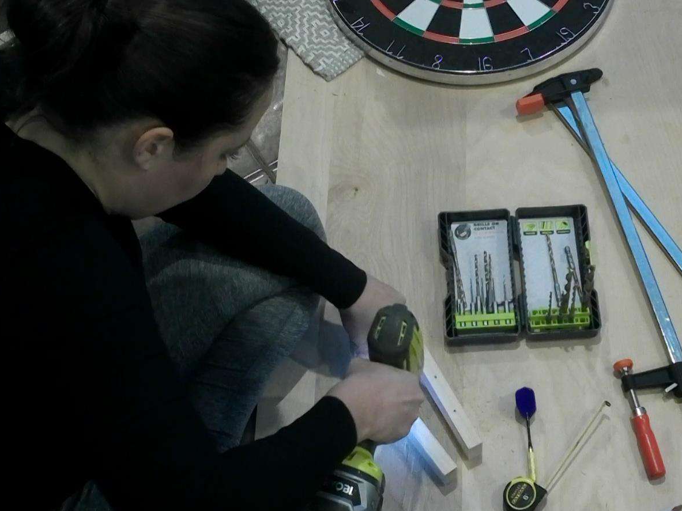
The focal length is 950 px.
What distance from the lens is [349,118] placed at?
2.05 m

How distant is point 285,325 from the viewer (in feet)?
5.10

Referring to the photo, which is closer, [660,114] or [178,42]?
[178,42]

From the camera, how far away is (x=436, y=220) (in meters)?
1.90

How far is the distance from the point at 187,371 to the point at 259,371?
0.11 m

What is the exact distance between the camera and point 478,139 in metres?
1.98

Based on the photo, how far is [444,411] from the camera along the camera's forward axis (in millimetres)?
1699

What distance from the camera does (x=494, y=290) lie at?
69.9 inches

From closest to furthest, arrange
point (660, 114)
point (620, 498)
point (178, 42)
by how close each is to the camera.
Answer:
point (178, 42), point (620, 498), point (660, 114)

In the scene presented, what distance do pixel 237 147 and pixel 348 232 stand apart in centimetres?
75

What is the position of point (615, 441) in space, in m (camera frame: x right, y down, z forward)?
(0.49, 0.33, 1.67)

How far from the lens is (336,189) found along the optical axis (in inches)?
77.5

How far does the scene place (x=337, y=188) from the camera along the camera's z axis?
6.46 feet

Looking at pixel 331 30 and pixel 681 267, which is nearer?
pixel 681 267

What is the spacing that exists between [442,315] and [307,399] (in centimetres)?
30

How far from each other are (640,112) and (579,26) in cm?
23

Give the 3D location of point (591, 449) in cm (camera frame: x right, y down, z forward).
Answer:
(45, 35, 167)

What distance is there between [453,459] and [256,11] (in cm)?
93

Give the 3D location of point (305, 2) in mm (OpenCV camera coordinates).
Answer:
(-79, -571, 2165)

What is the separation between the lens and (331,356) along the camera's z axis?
1808 mm

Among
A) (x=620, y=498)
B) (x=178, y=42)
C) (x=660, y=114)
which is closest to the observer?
(x=178, y=42)

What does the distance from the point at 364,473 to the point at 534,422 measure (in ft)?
1.64
